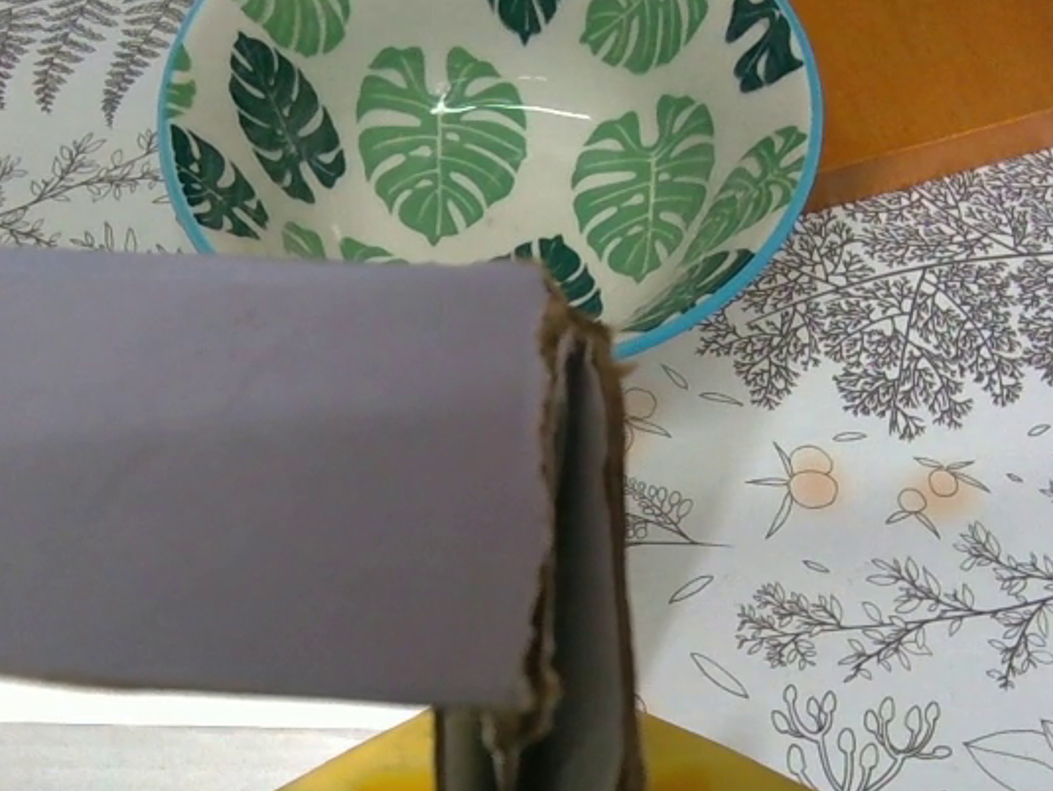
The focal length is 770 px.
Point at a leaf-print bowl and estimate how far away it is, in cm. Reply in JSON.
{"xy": [614, 125], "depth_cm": 18.7}
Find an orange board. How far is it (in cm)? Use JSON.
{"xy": [955, 68], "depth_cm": 19.5}
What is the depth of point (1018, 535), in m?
0.17
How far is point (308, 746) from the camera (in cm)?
15.5
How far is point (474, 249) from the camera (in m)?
0.18
